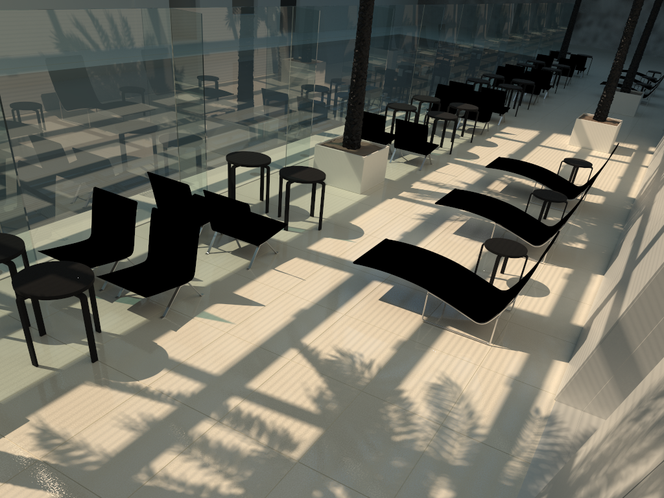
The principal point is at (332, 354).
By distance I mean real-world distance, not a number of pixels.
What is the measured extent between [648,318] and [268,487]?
137 inches

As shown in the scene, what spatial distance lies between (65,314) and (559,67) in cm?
2219

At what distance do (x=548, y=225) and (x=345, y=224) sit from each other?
3563mm

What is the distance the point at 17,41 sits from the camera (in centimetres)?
569

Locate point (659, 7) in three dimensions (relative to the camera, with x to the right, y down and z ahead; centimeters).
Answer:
(999, -1059, 1726)

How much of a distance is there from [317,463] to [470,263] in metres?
4.59

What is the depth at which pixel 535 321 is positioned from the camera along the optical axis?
686 centimetres

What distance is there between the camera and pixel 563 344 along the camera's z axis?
649cm

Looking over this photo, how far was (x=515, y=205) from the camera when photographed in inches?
404

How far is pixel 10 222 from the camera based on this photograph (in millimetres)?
6102

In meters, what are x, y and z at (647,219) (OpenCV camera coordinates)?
(4.07, -1.74, 7.29)

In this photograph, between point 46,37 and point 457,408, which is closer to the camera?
point 457,408

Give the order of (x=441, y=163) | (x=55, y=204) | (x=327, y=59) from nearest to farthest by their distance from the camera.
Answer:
(x=55, y=204), (x=327, y=59), (x=441, y=163)

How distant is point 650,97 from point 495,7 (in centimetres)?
790

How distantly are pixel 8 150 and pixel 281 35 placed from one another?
5446 millimetres

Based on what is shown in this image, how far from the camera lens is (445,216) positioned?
9.50 metres

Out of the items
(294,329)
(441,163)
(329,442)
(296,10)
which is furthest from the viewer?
(441,163)

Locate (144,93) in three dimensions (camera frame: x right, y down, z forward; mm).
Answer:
(-2415, -3360, 7272)

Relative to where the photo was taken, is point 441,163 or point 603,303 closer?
point 603,303

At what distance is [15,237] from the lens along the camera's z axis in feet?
18.7

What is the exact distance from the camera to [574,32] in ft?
127

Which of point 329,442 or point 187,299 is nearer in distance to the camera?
point 329,442

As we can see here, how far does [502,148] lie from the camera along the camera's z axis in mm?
13628
